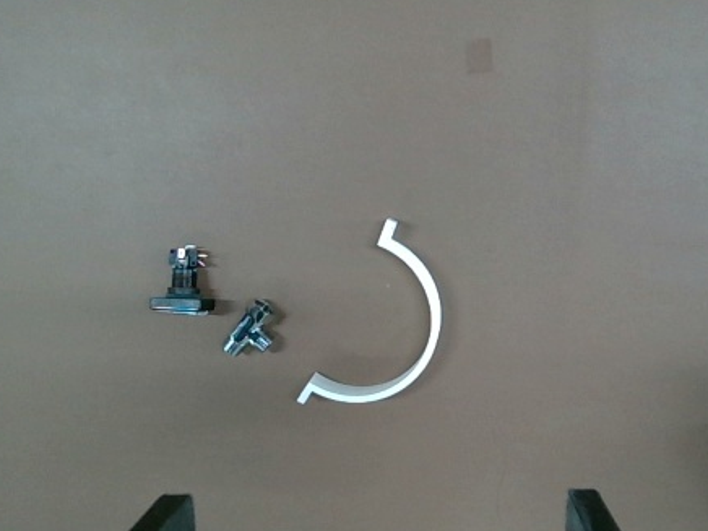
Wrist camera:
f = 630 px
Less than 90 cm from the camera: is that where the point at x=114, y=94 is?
Yes.
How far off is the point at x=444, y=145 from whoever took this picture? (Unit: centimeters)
57.3
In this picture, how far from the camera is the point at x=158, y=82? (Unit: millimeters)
619
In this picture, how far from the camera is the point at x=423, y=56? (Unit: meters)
0.568
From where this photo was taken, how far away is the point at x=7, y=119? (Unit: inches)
25.8
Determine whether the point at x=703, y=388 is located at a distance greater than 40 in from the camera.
No.
